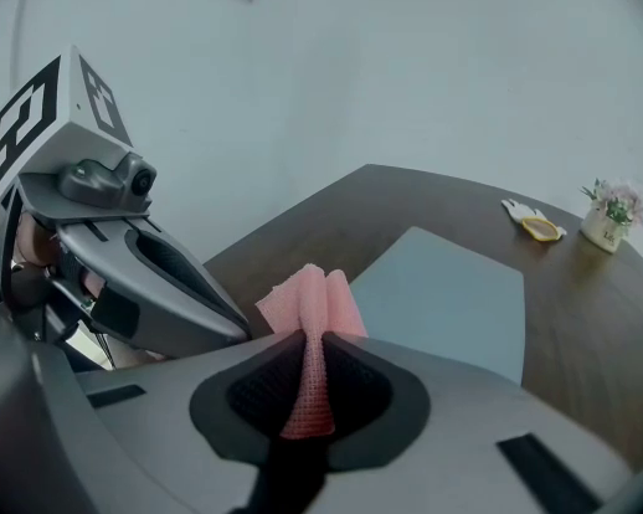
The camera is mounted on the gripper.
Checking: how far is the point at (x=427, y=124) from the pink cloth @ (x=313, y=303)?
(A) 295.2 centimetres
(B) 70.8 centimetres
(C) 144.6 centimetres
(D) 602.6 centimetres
(B)

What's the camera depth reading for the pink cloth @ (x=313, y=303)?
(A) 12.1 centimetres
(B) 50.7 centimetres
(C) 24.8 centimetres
(A)

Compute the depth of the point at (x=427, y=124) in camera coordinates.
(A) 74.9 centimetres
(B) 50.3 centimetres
(B)

